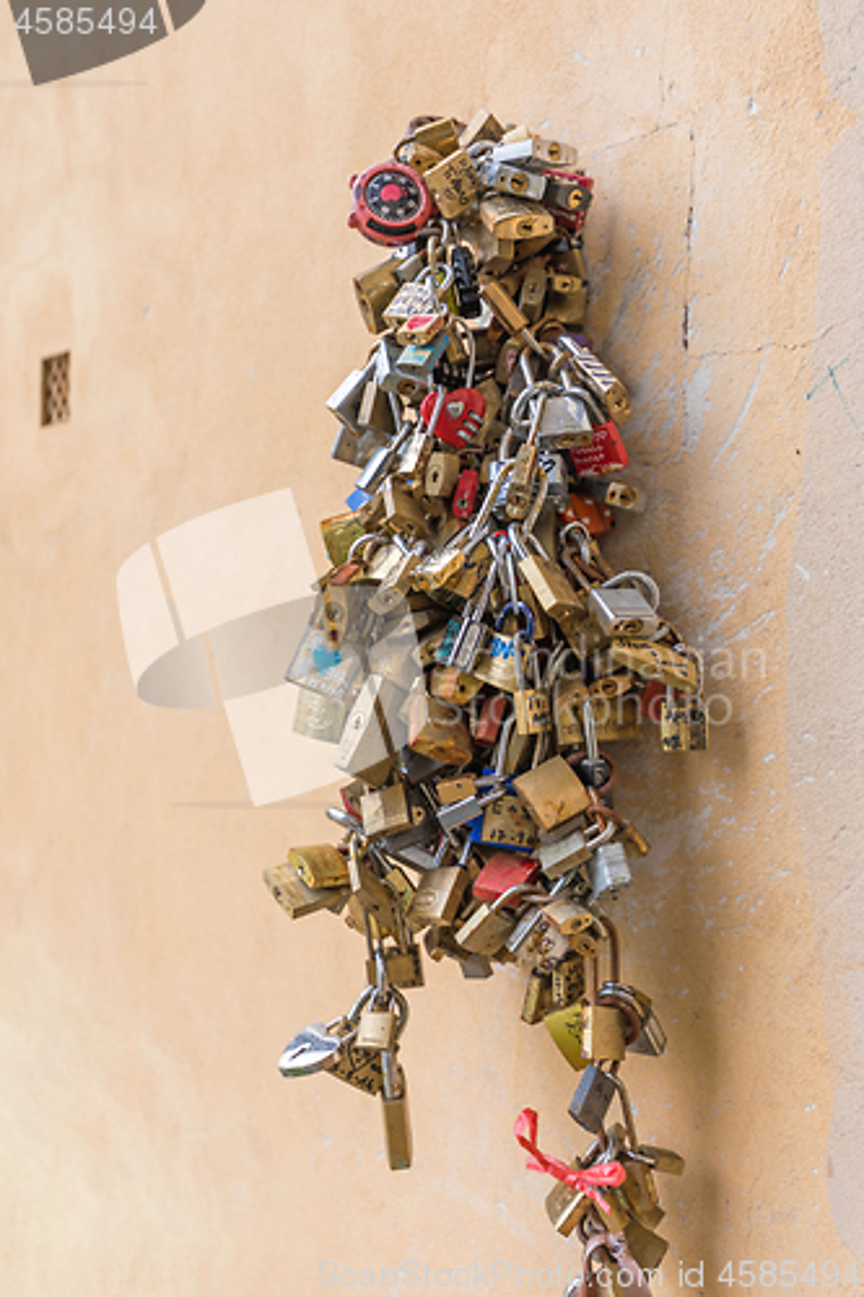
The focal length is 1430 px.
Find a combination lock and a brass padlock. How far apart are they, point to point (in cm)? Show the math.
Combination lock: at (390, 203), depth ≈ 82.5 cm
Brass padlock: at (395, 1116), depth ≈ 81.1 cm
Gap in the image plane ≈ 52.4 cm
Depth gap = 82.5 - 81.1 = 1.4 cm
Distance = √(gap in the image plane² + depth gap²) = √(52.4² + 1.4²) = 52.4 cm
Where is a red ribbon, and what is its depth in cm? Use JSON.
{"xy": [561, 1168], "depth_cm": 75.3}
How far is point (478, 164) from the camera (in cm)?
81.0
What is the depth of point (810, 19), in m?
0.764
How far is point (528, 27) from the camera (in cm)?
91.3
